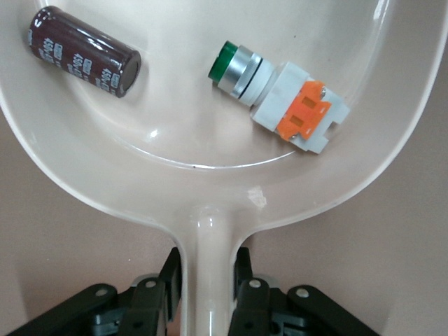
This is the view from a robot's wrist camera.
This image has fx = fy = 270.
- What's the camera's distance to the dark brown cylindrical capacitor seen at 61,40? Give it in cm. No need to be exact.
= 15
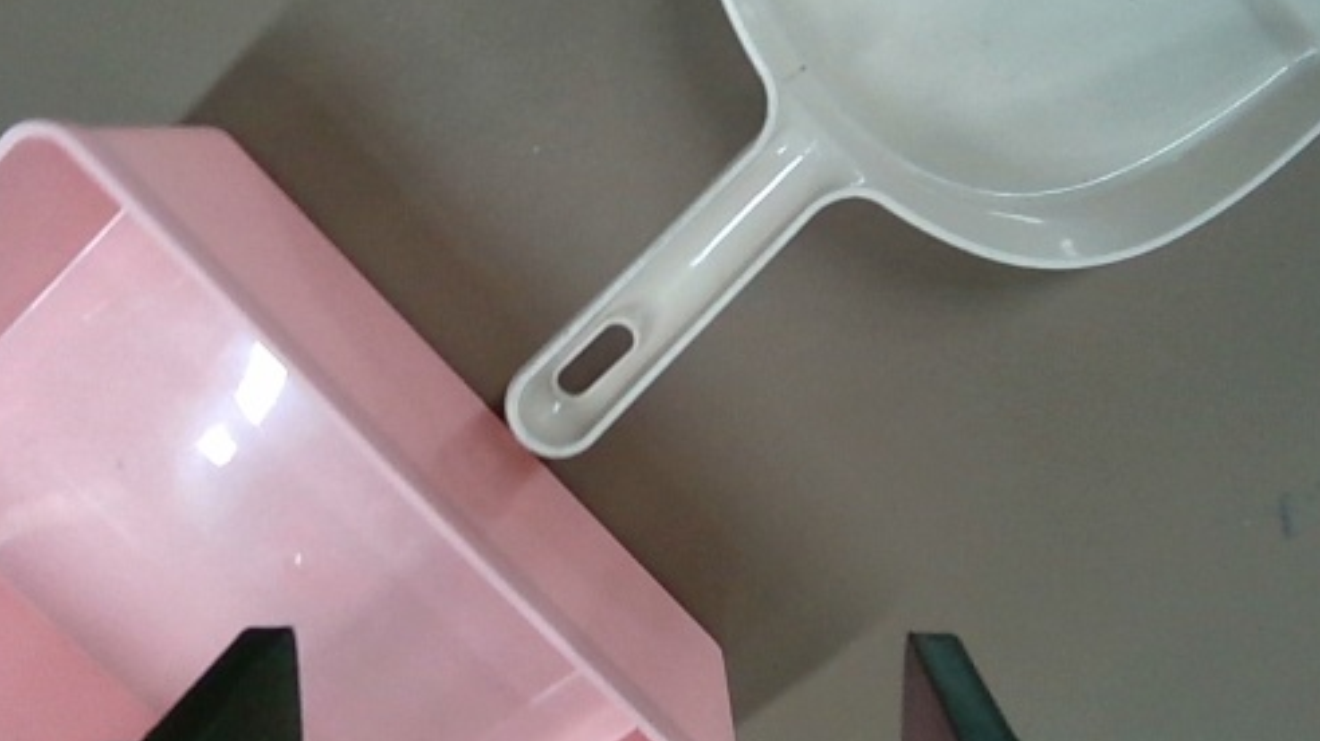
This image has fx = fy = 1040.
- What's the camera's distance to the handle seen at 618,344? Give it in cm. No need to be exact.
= 34
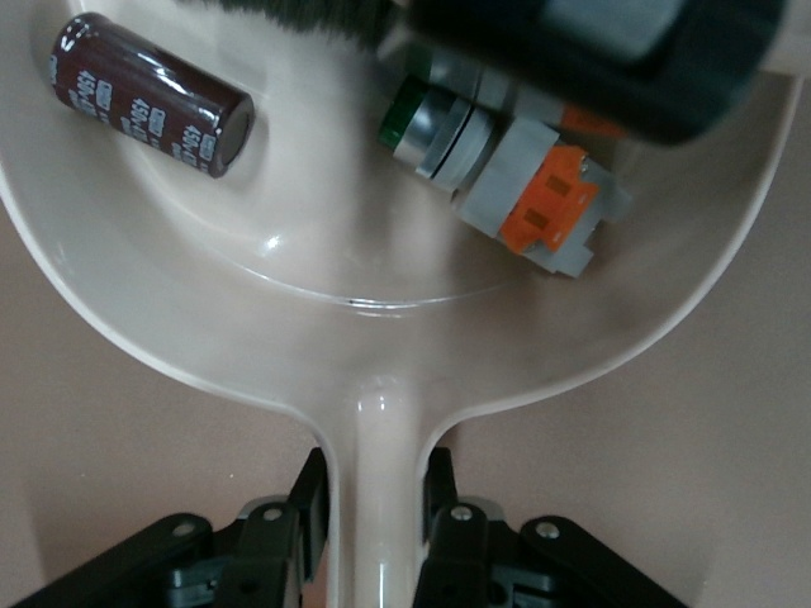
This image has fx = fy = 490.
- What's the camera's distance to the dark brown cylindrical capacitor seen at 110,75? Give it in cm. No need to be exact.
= 15
